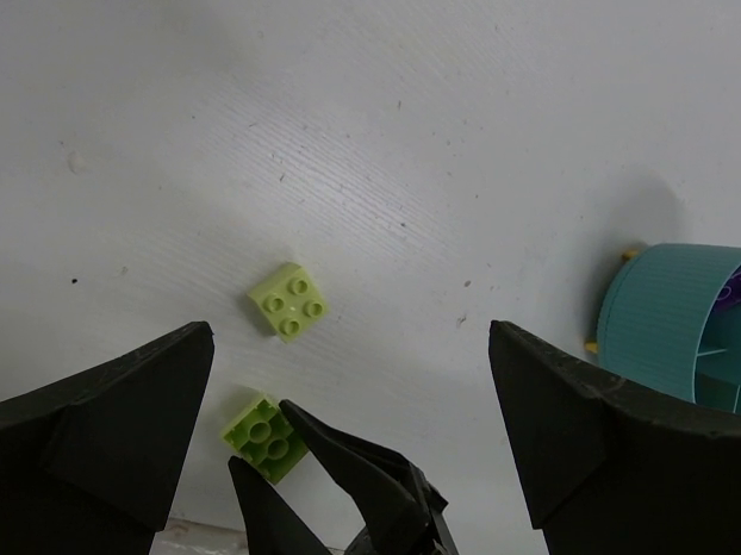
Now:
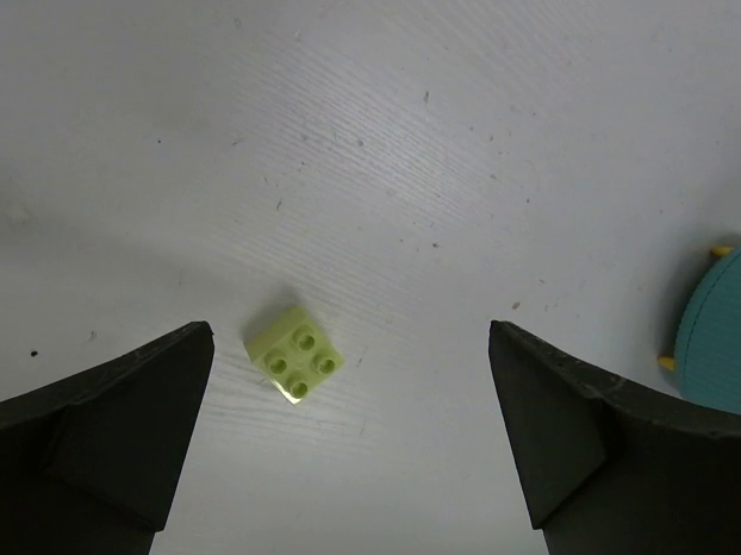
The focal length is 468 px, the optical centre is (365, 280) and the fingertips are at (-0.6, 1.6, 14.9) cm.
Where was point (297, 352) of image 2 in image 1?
[292, 295]
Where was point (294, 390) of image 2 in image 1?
[289, 325]
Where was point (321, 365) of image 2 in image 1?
[311, 308]
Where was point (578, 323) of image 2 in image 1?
[518, 304]
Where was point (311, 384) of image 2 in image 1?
[302, 323]
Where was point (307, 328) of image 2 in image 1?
[301, 276]
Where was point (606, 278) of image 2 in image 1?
[540, 267]
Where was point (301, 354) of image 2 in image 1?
[296, 297]
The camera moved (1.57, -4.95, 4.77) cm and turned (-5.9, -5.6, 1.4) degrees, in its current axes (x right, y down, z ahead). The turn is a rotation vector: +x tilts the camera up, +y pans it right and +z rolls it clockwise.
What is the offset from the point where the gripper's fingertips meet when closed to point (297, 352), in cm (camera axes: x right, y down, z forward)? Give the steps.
Match in image 1: (292, 295)
Lens distortion: small
With the camera's turn undone = (292, 295) rotated by (5.9, 5.6, -1.4) degrees = (338, 248)
Shift in y = 248 - 352 = -104 px
Pixels from centre = 248 - 280 = -32 px
Depth = (focal length · move down - pixels from centre · move ahead) / shift = (468 · (-4.95) - (-32) · 4.77) / (-104) = (-2316.6 - (-152.64)) / (-104) = -2163.96 / (-104) = 20.8 cm
Right of the camera = (x - centre x) · depth / focal length = (297 - 365) · 20.8 / 468 = -3.0 cm
Down from the camera = (y - centre y) · depth / focal length = (352 - 280) · 20.8 / 468 = 3.2 cm
Offset = (right, down, depth) - fingertips = (-3.0, 3.2, 20.8) - (-0.6, 1.6, 14.9) = (-2.4, 1.6, 5.9) cm
Between the fingers? no
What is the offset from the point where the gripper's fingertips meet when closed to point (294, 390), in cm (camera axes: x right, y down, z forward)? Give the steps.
Match in image 1: (289, 325)
Lens distortion: small
With the camera's turn undone = (289, 325) rotated by (5.9, 5.6, -1.4) degrees = (336, 278)
Shift in y = 278 - 390 = -112 px
Pixels from centre = 278 - 280 = -2 px
Depth = (focal length · move down - pixels from centre · move ahead) / shift = (468 · (-4.95) - (-2) · 4.77) / (-112) = (-2316.6 - (-9.54)) / (-112) = -2307.06 / (-112) = 20.6 cm
Right of the camera = (x - centre x) · depth / focal length = (294 - 365) · 20.6 / 468 = -3.1 cm
Down from the camera = (y - centre y) · depth / focal length = (390 - 280) · 20.6 / 468 = 4.8 cm
Offset = (right, down, depth) - fingertips = (-3.1, 4.8, 20.6) - (-0.6, 1.6, 14.9) = (-2.5, 3.2, 5.7) cm
Between the fingers? no
